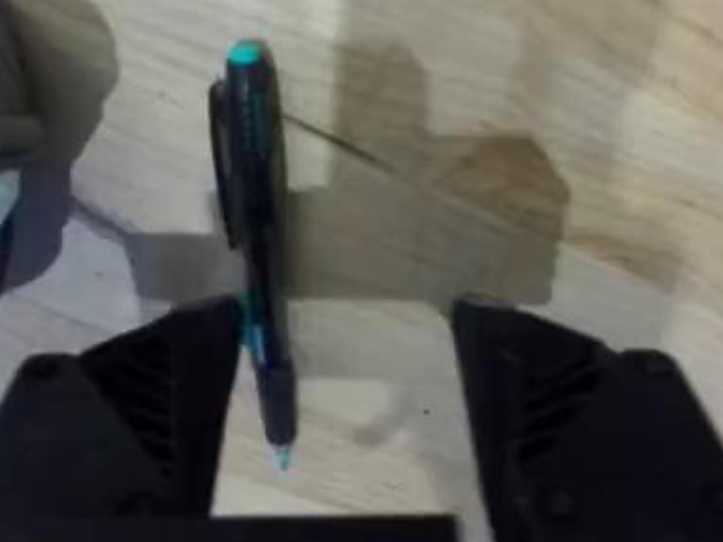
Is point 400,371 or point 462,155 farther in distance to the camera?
point 400,371

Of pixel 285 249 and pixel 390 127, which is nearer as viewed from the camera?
pixel 390 127

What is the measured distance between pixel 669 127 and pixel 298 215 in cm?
9.8

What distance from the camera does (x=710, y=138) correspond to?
0.577 ft

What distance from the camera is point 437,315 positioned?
0.209 m

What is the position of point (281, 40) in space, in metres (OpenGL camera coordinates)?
(-0.019, 0.055, -0.164)

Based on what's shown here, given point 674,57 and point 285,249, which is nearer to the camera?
point 674,57

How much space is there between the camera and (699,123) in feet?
0.570

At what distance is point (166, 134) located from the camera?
0.178 meters

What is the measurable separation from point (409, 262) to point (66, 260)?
3.96 inches

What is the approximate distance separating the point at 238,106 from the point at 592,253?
4.13 inches

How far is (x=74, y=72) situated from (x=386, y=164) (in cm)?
8.2

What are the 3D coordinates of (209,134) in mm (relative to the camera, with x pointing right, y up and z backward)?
(-39, 36, -178)

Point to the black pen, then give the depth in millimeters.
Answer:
[253, 239], 186 millimeters

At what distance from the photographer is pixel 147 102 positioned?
0.173m

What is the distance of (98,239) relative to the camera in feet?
0.644

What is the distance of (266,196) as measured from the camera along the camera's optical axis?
179mm

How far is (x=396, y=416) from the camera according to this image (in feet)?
0.765
